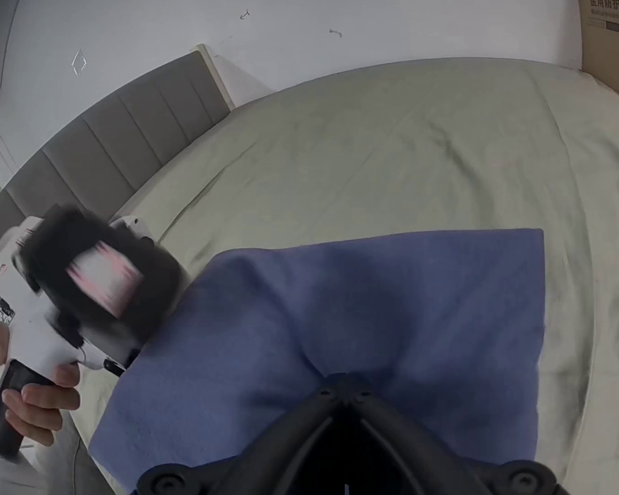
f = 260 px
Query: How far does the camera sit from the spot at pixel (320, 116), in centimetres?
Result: 45.6 cm
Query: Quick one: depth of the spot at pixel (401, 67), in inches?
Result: 25.4 in
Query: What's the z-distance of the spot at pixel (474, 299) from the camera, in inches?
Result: 4.6 in
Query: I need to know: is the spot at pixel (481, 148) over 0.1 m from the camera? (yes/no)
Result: Yes
